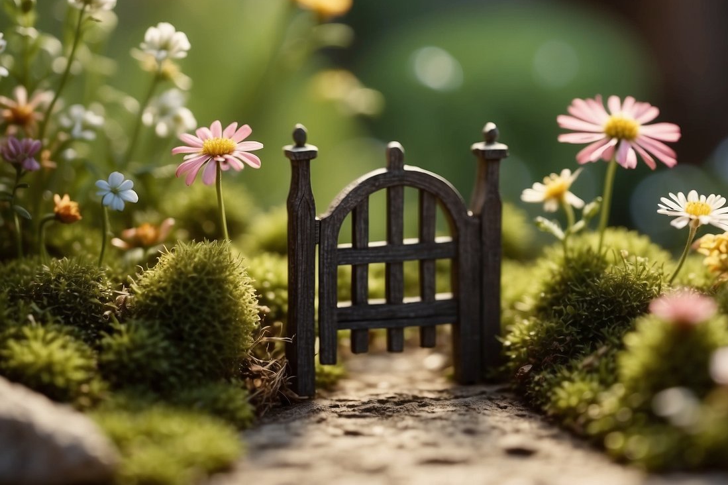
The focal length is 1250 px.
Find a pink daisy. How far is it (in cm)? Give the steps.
Position in the image: (619, 131)
Opposite edges: (558, 118), (676, 140)
Size in pixels = √((676 - 558)² + (140 - 118)²) = 120 px
True size ≈ 2.9 cm
Depth = focal length × true size / size in pixels = 1250 × 2.9 / 120 = 30.2 cm
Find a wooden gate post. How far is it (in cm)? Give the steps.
Position in the image: (301, 264)
Opposite edges: (301, 124), (301, 394)
Size in pixels = 394 - 124 = 270 px
True size ≈ 6.4 cm
Depth = focal length × true size / size in pixels = 1250 × 6.4 / 270 = 29.6 cm
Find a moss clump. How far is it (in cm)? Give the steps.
Position in the image: (199, 309)
Opposite edges: (180, 243), (222, 378)
Size in pixels = √((222 - 180)² + (378 - 243)²) = 141 px
True size ≈ 3.2 cm
Depth = focal length × true size / size in pixels = 1250 × 3.2 / 141 = 28.4 cm
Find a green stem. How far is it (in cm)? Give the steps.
Position in the image: (66, 71)
Opposite edges: (40, 138), (85, 4)
Size in pixels = √((85 - 40)² + (138 - 4)²) = 141 px
True size ≈ 3.6 cm
Depth = focal length × true size / size in pixels = 1250 × 3.6 / 141 = 31.9 cm
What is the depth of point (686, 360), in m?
0.26
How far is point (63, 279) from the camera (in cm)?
29.2
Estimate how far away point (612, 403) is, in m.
0.27
